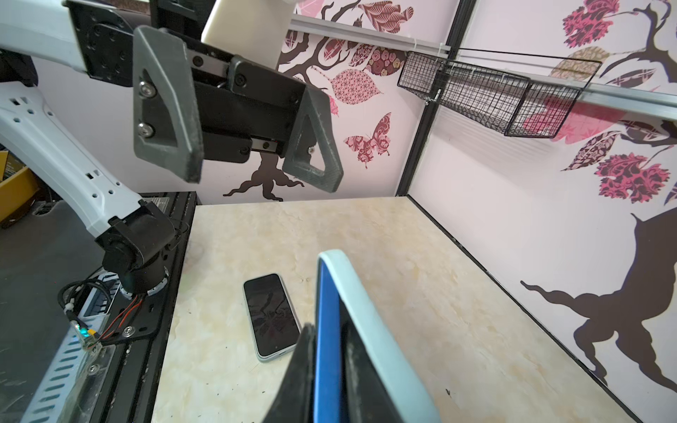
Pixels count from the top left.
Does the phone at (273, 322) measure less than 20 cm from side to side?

yes

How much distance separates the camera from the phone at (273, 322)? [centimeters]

approximately 40.9 cm

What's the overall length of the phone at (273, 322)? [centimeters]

approximately 14.7 cm

